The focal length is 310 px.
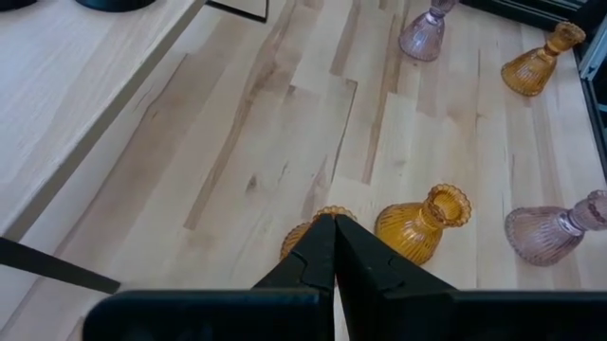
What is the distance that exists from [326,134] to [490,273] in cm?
24.0

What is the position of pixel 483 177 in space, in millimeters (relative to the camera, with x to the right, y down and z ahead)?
(225, 5, 389)

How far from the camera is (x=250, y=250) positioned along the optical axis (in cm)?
30.3

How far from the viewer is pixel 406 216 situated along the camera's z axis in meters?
0.301

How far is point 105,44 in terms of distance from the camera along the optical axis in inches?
8.17

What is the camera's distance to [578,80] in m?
0.513

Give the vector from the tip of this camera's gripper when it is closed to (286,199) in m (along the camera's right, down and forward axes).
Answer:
(-0.031, 0.009, 0.225)

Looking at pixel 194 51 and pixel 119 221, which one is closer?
pixel 119 221

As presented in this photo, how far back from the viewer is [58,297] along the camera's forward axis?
259 mm

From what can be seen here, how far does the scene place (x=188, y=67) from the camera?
39.8 cm

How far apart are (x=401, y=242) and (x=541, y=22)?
0.551 meters

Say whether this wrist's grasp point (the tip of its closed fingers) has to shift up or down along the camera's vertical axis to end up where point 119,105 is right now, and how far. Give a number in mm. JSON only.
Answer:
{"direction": "up", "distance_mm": 62}

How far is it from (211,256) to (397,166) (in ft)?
0.778

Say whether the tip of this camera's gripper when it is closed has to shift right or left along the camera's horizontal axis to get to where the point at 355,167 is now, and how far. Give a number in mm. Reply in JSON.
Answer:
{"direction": "right", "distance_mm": 48}

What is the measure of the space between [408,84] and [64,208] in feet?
1.449

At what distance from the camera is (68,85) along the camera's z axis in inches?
7.40

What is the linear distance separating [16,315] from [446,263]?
0.395 m

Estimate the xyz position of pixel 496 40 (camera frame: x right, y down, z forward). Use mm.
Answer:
(333, -233, 532)

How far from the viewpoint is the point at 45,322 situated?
25.0 cm

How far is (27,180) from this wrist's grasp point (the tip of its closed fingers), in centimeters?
16.3

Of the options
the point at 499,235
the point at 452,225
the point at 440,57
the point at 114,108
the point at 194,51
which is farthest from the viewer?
the point at 440,57

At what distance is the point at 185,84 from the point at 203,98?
3.2 cm

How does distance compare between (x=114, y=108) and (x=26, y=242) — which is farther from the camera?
(x=26, y=242)

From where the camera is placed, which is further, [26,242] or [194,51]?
[194,51]

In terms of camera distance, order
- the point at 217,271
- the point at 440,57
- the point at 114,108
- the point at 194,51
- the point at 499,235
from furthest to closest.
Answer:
the point at 440,57
the point at 194,51
the point at 499,235
the point at 217,271
the point at 114,108

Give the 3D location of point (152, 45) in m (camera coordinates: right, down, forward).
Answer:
(-0.108, -0.089, 0.213)

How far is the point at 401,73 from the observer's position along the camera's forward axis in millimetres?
455
